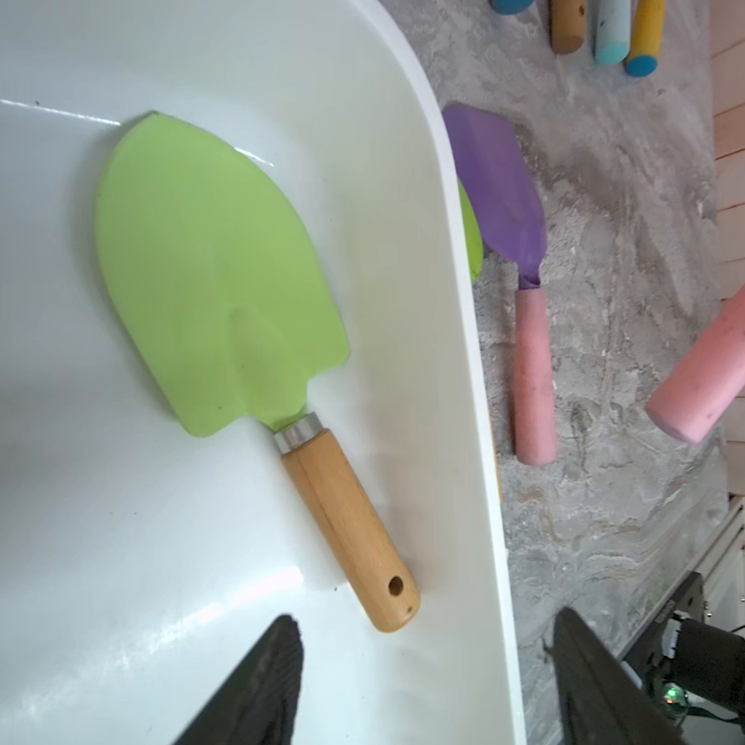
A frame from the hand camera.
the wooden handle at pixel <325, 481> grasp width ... 21 millimeters
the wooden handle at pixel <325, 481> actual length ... 79 millimeters
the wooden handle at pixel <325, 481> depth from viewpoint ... 159 millimeters
